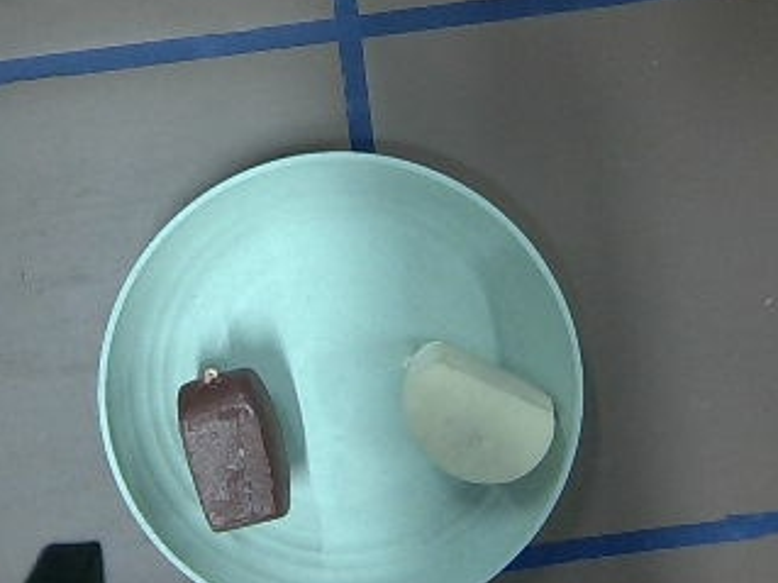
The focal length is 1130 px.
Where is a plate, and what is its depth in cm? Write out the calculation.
Location: (323, 254)
Endpoints: (98, 390), (581, 390)
Span in pixels = 581 - 98 = 483 px
Physical span: about 19.7 cm
Depth = focal length * physical span / span in pixels = 1130 * 19.7 / 483 = 46.1 cm
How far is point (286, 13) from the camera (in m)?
0.476
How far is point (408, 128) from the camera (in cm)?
48.0
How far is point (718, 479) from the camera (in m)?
0.493
